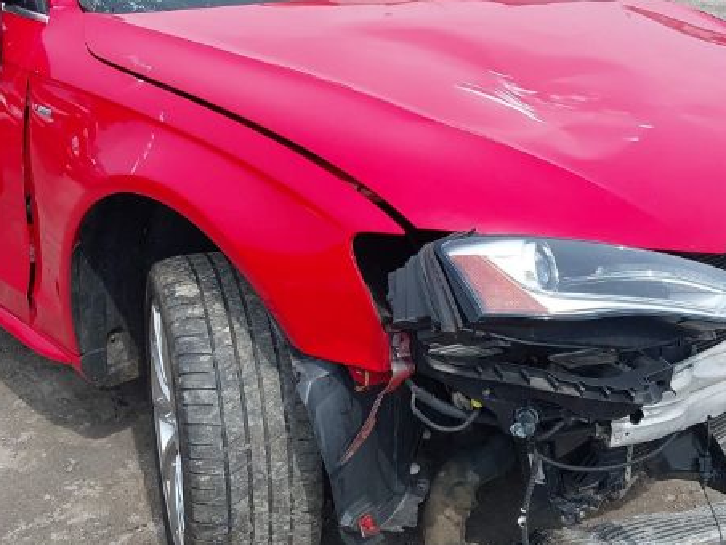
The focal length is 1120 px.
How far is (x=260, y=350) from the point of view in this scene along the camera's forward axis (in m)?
2.36

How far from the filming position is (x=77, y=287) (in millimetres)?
2832

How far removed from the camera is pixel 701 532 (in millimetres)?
2675

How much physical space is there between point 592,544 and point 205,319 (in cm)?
102

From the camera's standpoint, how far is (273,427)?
2339mm

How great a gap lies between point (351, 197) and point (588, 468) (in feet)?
2.28

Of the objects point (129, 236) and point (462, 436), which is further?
point (129, 236)

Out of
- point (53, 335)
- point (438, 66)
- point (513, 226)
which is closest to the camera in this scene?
point (513, 226)

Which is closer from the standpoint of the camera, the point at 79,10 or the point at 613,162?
the point at 613,162

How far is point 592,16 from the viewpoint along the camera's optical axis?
3.09 metres

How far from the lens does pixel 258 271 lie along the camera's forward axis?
2.23 m

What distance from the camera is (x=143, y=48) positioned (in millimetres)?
2556

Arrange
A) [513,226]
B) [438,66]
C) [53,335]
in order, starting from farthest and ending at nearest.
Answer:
[53,335] → [438,66] → [513,226]

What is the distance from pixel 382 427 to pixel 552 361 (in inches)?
17.5

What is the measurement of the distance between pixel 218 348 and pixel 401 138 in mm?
595

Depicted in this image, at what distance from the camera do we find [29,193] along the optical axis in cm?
289

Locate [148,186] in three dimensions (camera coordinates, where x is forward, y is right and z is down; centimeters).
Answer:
(244, -47, -19)

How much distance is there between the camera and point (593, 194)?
2.12 m

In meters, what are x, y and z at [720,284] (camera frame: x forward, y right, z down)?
(2.03, 0.65, 0.02)

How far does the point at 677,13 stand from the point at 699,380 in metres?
1.62

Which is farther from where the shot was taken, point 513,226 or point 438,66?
point 438,66

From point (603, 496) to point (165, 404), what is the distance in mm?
1015

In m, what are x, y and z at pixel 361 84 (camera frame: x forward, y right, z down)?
(2.31, 0.00, -0.39)
